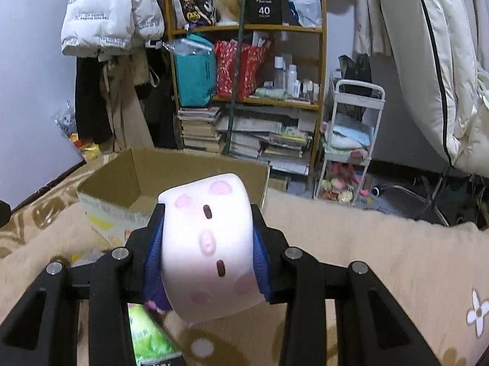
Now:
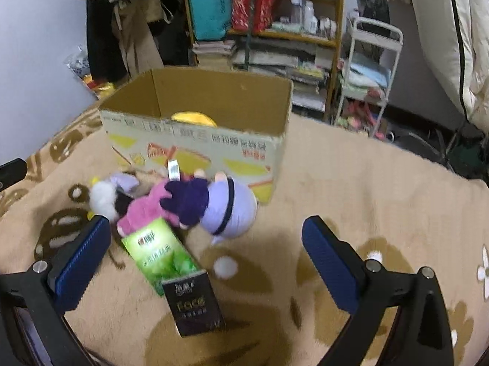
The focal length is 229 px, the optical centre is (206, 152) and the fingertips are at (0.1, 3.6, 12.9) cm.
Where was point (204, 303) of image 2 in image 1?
out of view
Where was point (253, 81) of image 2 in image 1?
[230, 166]
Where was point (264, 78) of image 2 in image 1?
[241, 163]
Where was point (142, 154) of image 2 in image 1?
[119, 237]
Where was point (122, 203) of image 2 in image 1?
[100, 284]
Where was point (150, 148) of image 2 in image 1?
[127, 234]
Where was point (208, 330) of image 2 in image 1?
out of view
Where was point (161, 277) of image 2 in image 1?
[140, 356]
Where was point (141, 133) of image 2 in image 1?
[117, 220]
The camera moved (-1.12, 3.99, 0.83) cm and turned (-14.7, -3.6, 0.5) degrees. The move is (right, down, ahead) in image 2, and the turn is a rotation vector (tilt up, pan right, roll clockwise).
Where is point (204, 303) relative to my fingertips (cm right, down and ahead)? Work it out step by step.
Same point in image 1: out of view, so can't triangulate
Depth ~ 18.1 cm
Right of the camera ~ -0.2 cm
Down from the camera ~ 14.3 cm
Offset = (right, down, depth) - fingertips = (-0.2, 14.3, 18.1) - (0.1, 3.6, 12.9) = (-0.3, 10.7, 5.2) cm
Is that point where the fingertips would close? no
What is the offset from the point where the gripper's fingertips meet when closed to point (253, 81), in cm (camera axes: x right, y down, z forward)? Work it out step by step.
Same point in image 1: (230, 166)
Lens distortion: too large to triangulate
Depth ~ 32.7 cm
Right of the camera ~ 7.1 cm
Down from the camera ~ -10.6 cm
Offset = (right, down, depth) - fingertips = (7.1, -10.6, 32.7) - (0.1, 3.6, 12.9) = (7.0, -14.2, 19.8) cm
Is that point where the fingertips would close? no
